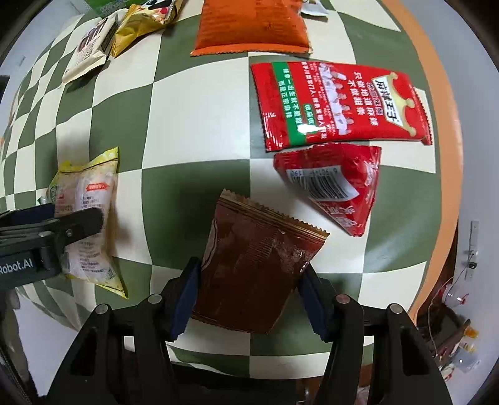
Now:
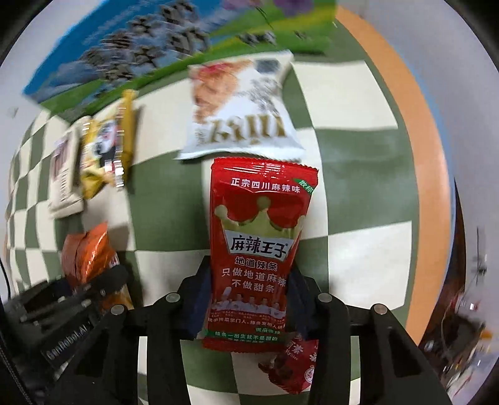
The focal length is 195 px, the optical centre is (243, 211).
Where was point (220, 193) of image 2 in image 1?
moved
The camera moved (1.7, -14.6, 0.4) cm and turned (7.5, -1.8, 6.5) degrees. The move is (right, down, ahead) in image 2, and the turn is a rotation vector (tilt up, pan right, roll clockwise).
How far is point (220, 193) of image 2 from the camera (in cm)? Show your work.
Same point in image 1: it moved, so can't triangulate
Estimated depth ≈ 8.5 cm
